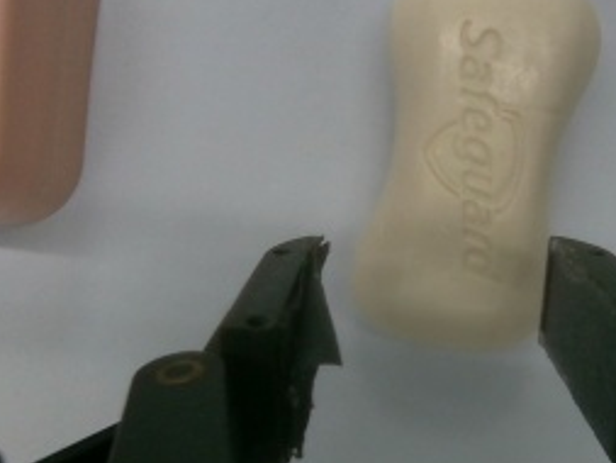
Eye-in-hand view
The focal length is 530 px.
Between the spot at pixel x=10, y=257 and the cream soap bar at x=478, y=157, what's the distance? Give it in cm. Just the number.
13.6
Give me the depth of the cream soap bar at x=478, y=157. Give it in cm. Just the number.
12.3
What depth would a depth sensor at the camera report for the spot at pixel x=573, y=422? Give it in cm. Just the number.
15.0
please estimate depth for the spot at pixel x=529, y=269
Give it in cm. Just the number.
12.4
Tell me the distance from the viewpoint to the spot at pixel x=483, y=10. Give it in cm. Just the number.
12.1
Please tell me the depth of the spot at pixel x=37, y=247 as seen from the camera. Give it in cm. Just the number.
16.6
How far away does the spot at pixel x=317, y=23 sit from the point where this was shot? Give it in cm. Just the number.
14.4
